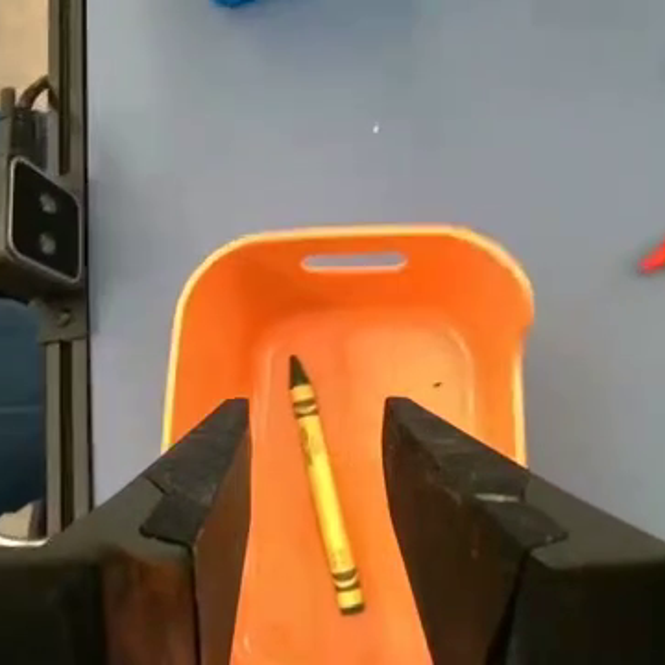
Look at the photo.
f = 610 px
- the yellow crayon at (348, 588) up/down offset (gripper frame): 10 cm down
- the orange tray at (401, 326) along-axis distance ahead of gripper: 11 cm
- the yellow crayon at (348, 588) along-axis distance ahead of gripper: 6 cm
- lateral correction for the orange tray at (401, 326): right
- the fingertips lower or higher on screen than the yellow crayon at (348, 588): higher
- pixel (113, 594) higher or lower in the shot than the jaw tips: lower
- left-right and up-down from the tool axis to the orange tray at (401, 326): 4 cm right, then 2 cm down
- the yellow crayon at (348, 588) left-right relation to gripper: right
